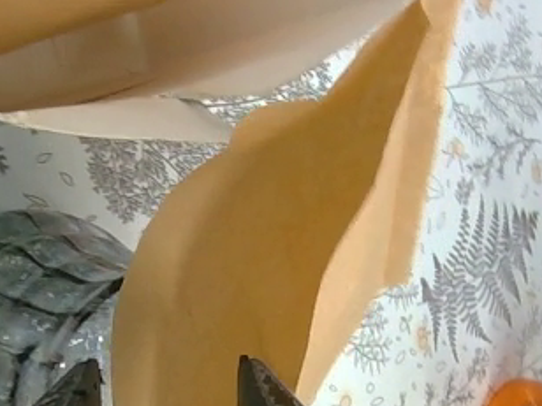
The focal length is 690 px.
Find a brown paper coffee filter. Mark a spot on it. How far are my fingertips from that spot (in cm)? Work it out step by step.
Where the fingertips would meet: pixel (166, 377), depth ≈ 14.9 cm
Brown paper coffee filter: pixel (229, 280), depth ≈ 16.5 cm
Forward = object depth - fingertip depth = 16.5 - 14.9 = 1.6 cm
Right of the fingertips ≈ 1.5 cm
Down from the fingertips ≈ -2.1 cm
Straight-line distance = sqrt(forward^2 + right^2 + down^2) = sqrt(1.6^2 + 1.5^2 + (-2.1)^2) = 3.0 cm
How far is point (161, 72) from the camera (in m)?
0.267
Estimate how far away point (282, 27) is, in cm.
21.3
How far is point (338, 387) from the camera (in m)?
0.376
